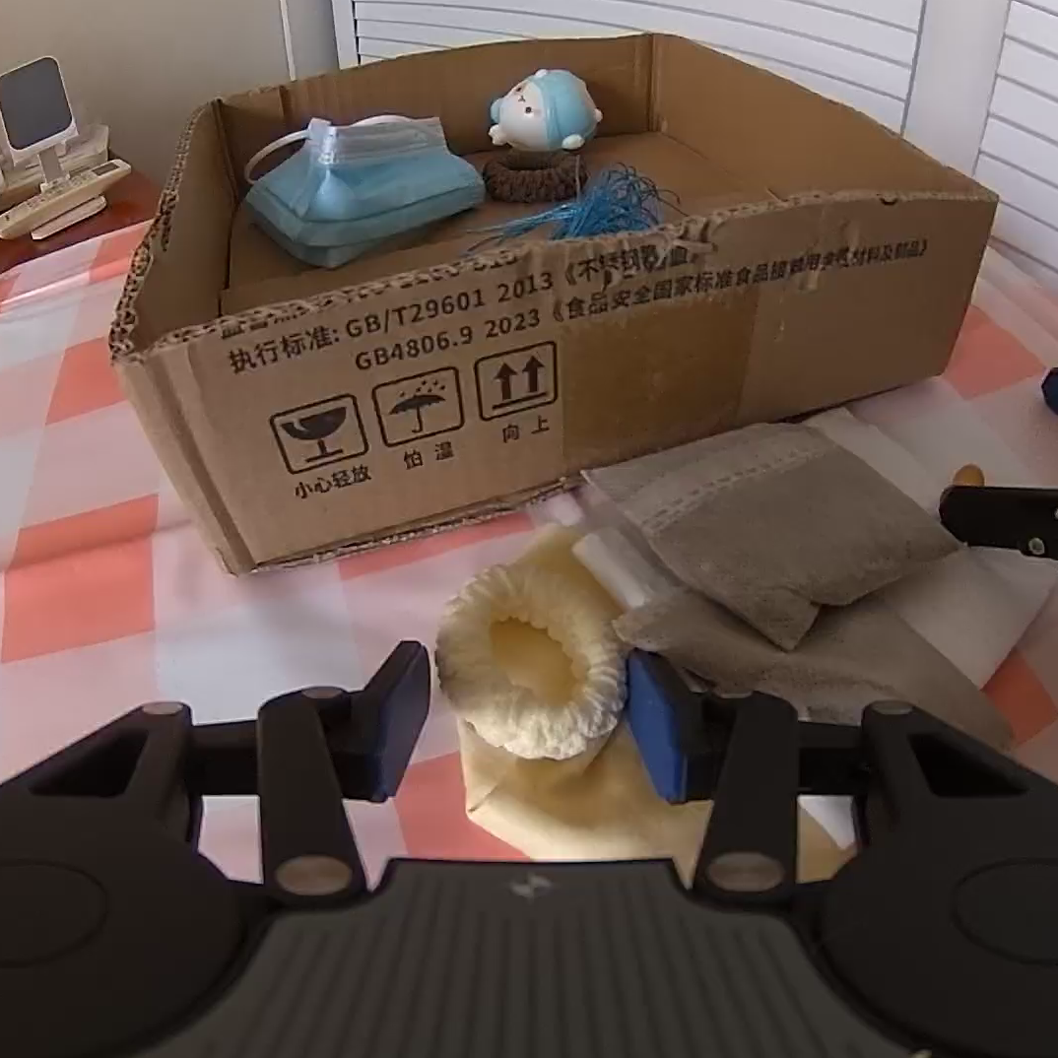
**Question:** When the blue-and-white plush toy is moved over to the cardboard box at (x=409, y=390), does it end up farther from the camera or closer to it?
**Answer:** closer

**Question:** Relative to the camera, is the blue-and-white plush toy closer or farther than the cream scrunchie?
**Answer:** farther

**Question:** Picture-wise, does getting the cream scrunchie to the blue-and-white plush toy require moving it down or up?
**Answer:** up

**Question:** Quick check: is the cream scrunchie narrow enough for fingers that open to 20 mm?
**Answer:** no

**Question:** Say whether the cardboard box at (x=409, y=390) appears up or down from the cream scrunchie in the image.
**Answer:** up

